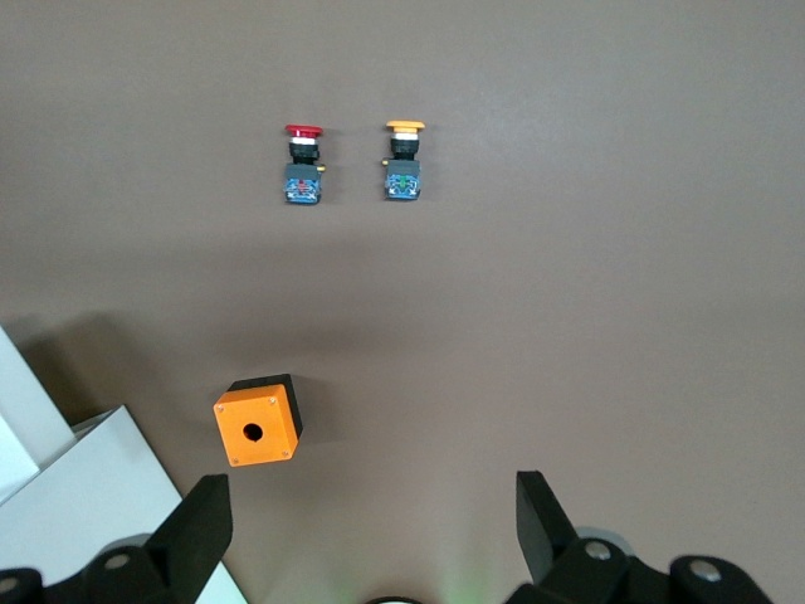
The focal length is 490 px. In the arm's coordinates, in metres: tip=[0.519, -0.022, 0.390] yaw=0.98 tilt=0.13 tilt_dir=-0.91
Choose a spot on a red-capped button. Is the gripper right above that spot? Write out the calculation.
Red-capped button: pixel (302, 162)
Going straight down, the gripper lands at: (406, 272)
Error right in the picture ≈ -0.105 m
Error up in the picture ≈ 0.120 m
Picture right, in the arm's axes = (cos(yaw), sin(yaw)) = (cos(0.98), sin(0.98)) = (0.557, 0.830)
Picture up, in the arm's axes = (-sin(yaw), cos(yaw)) = (-0.830, 0.557)
Move = error right × picture right + error up × picture up = -0.105 × (0.557, 0.830) + 0.120 × (-0.830, 0.557) = (-0.158, -0.020) m
New position = tip + move = (0.519, -0.022) + (-0.158, -0.020) = (0.361, -0.042) m
Distance to move = √((-0.158)² + (-0.020)²) = 0.159 m
Lined up (within 0.02 m)? 0.159 ≥ 0.02, so no
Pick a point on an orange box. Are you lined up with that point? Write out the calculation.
Orange box: pixel (257, 424)
Going straight down, the gripper lands at: (406, 272)
Error right in the picture ≈ -0.162 m
Error up in the picture ≈ -0.155 m
Picture right, in the arm's axes = (cos(yaw), sin(yaw)) = (cos(0.98), sin(0.98)) = (0.557, 0.830)
Picture up, in the arm's axes = (-sin(yaw), cos(yaw)) = (-0.830, 0.557)
Move = error right × picture right + error up × picture up = -0.162 × (0.557, 0.830) + (-0.155) × (-0.830, 0.557) = (0.038, -0.221) m
New position = tip + move = (0.519, -0.022) + (0.038, -0.221) = (0.557, -0.243) m
Distance to move = √(0.038² + (-0.221)²) = 0.224 m
Lined up (within 0.02 m)? 0.224 ≥ 0.02, so no
